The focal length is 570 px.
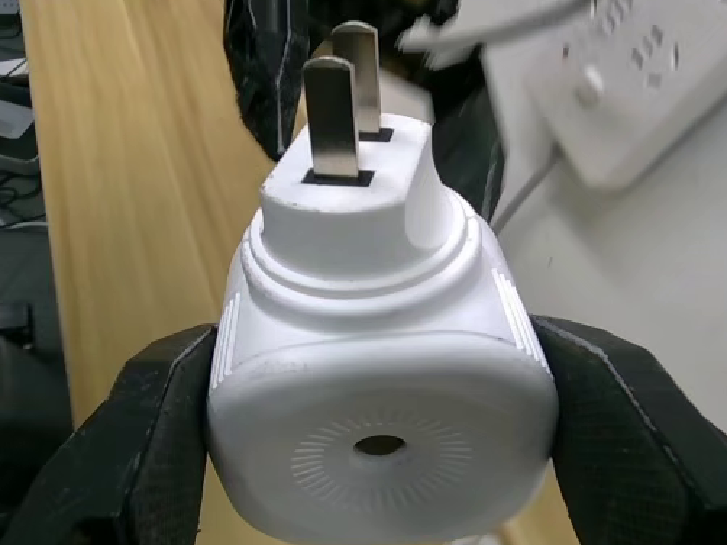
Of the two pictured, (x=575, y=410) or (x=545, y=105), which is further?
(x=545, y=105)

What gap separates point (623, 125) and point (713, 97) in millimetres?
41

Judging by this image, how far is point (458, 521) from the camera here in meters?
0.101

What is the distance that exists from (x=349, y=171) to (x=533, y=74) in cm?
31.6

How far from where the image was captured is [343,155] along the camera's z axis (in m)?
0.081

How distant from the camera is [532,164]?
0.372m

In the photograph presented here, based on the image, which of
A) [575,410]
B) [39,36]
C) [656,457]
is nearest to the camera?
[656,457]

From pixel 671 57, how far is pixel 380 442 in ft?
0.801

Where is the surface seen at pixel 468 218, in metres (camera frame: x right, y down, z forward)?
(0.017, -0.009, 0.095)

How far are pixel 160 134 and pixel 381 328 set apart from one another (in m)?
0.451

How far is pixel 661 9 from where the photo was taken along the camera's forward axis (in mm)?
255

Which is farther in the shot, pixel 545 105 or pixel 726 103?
pixel 545 105

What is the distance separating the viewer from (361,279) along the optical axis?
8.0 cm

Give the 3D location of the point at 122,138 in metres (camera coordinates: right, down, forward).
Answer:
(-0.203, -0.113, 0.461)

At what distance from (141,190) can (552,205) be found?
0.301m

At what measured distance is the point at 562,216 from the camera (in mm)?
358

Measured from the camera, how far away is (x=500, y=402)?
81 mm

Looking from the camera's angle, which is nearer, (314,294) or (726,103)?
(314,294)

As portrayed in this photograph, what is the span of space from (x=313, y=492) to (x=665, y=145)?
0.249 meters

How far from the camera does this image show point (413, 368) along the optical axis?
0.253 ft

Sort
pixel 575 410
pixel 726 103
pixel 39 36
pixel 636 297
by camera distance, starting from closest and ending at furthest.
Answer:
pixel 575 410
pixel 726 103
pixel 636 297
pixel 39 36

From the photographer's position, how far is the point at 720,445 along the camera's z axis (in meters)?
0.064

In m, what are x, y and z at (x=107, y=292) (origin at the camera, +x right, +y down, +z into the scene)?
(-0.173, 0.013, 0.370)
